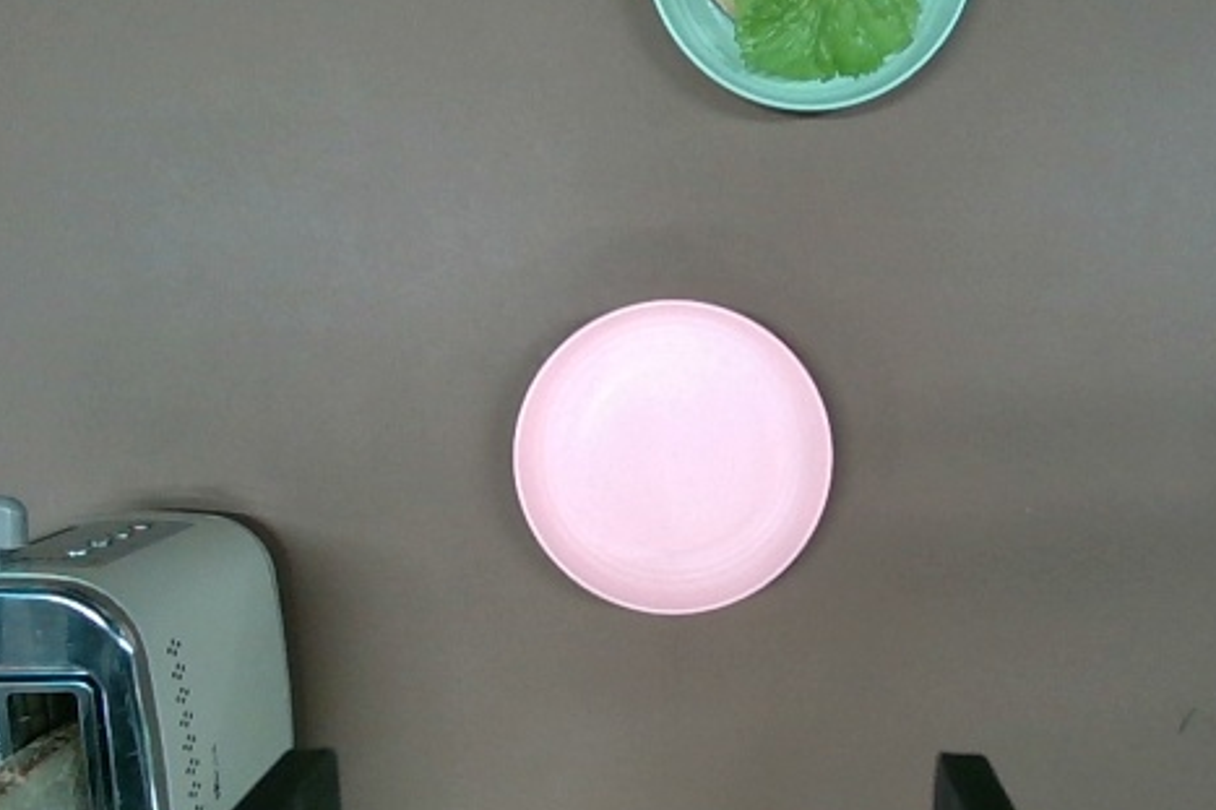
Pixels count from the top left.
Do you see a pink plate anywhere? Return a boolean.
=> True
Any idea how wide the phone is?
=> No phone visible.
